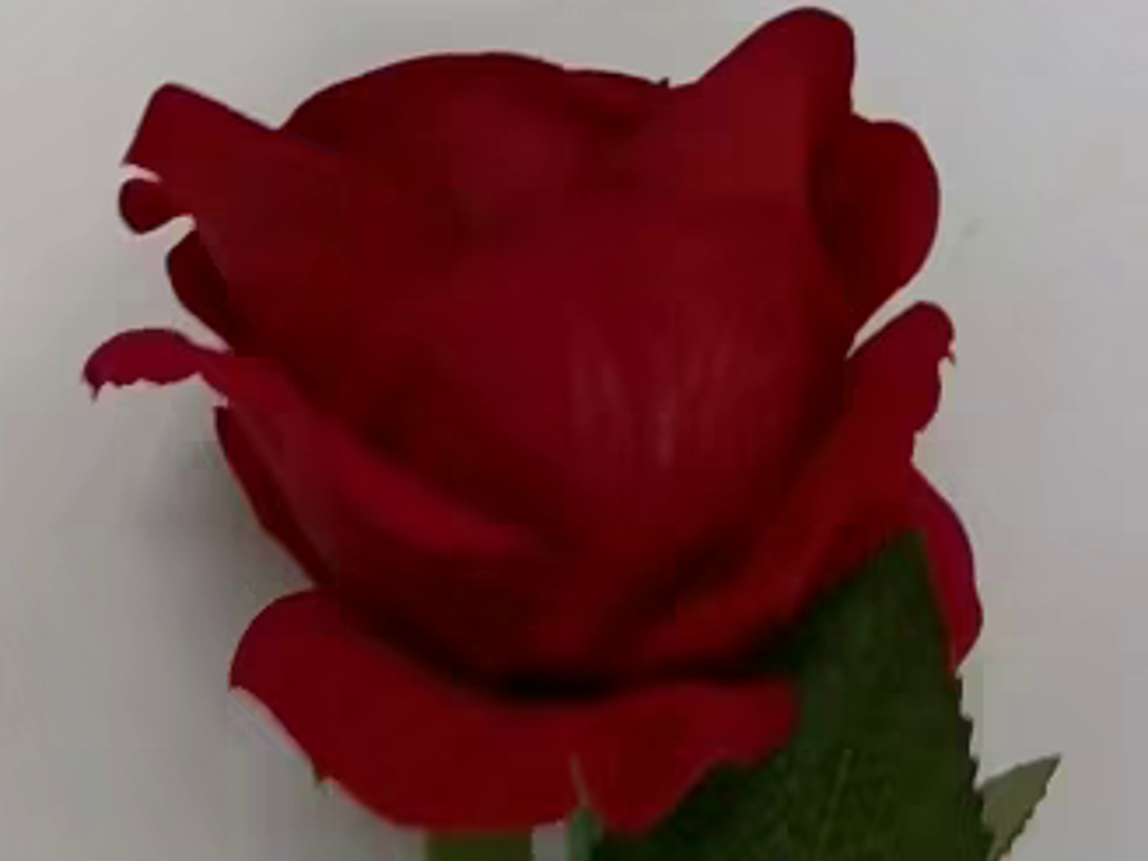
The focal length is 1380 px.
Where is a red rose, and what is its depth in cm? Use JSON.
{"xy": [551, 442], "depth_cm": 11.0}
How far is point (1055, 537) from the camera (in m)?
0.18
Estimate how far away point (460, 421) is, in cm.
11.2
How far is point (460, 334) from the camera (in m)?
0.11
